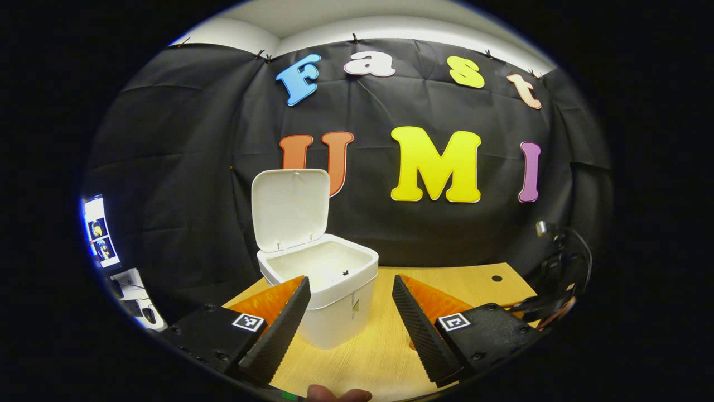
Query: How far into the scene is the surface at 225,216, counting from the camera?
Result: About 0.682 m
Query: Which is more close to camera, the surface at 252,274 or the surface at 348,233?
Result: The surface at 348,233
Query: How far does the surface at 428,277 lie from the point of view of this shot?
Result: About 0.618 m
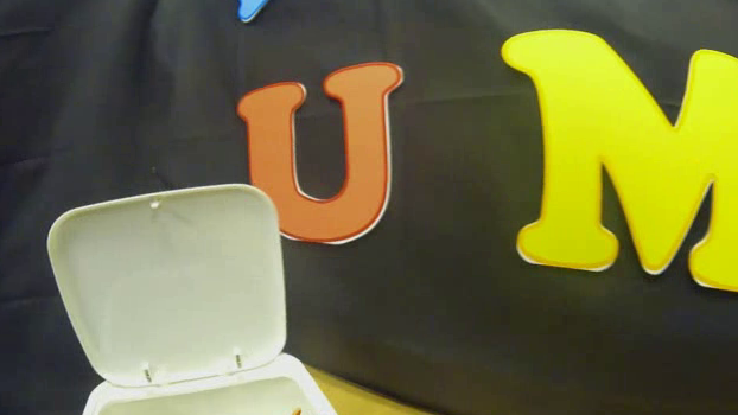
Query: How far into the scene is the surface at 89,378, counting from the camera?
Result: About 0.686 m
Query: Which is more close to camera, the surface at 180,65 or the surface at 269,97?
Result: The surface at 269,97
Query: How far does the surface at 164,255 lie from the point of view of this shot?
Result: About 0.279 m
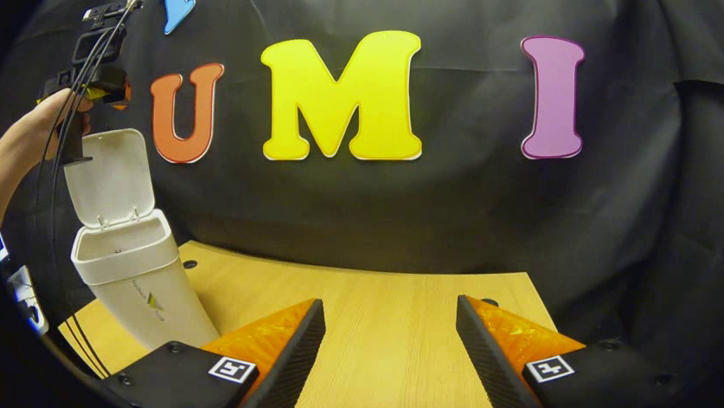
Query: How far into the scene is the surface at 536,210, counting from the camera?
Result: About 0.551 m
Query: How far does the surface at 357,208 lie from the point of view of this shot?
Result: About 0.631 m
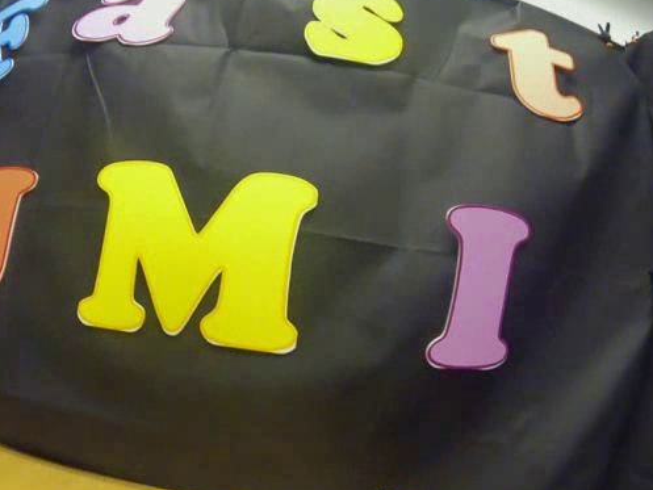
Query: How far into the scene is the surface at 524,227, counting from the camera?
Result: About 0.698 m
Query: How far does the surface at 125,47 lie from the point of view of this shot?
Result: About 0.677 m
